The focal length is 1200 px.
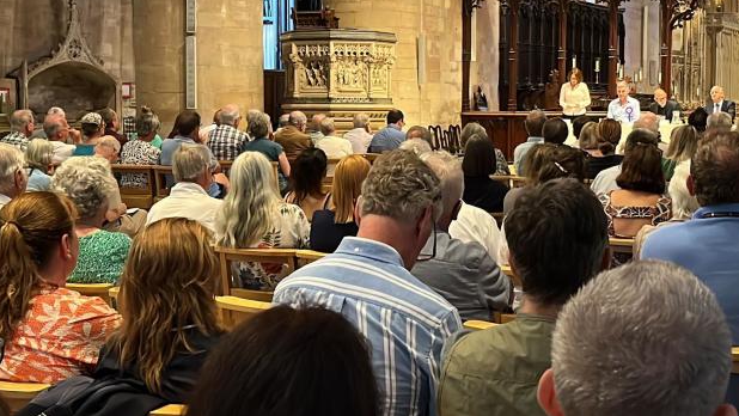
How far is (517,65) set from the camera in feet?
61.2

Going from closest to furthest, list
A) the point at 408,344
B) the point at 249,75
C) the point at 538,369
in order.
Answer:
1. the point at 538,369
2. the point at 408,344
3. the point at 249,75

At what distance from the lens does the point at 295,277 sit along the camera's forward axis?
3.19 meters

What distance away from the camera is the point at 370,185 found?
341 cm

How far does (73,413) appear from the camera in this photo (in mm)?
2590

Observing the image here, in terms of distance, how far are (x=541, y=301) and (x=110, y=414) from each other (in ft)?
3.10

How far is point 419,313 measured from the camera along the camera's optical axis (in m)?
3.00

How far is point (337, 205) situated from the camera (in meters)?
4.97

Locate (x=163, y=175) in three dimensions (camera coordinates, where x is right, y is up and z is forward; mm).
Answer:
(-1514, 242, 8982)

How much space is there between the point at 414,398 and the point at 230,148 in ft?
24.3

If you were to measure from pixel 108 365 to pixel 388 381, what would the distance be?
0.65 meters

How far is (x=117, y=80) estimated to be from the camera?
60.6 ft

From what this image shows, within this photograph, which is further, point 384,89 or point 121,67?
point 121,67

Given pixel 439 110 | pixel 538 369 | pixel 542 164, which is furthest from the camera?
pixel 439 110

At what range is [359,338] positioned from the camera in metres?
1.70

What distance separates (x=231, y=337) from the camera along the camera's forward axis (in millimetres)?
1669

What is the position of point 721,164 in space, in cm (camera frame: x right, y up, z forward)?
(107, 13, 362)

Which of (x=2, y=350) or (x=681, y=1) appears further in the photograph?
(x=681, y=1)

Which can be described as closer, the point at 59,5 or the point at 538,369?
the point at 538,369

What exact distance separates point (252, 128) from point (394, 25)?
7.88m

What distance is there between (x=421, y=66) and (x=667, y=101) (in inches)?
138

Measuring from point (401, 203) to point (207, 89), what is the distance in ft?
35.2

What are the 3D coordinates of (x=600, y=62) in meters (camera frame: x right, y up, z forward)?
(4.33, 2.73, 22.36)
